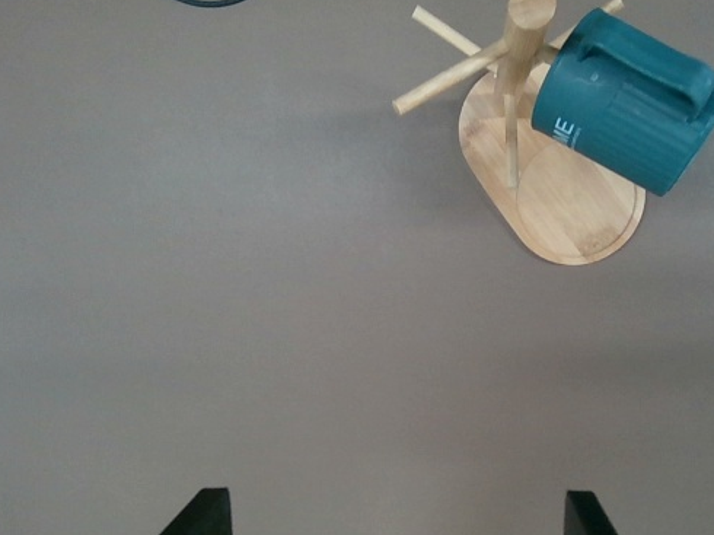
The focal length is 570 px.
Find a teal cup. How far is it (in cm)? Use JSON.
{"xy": [634, 104], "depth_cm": 31.1}
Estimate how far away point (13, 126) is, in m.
0.606
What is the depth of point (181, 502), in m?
0.671
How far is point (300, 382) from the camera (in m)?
0.634
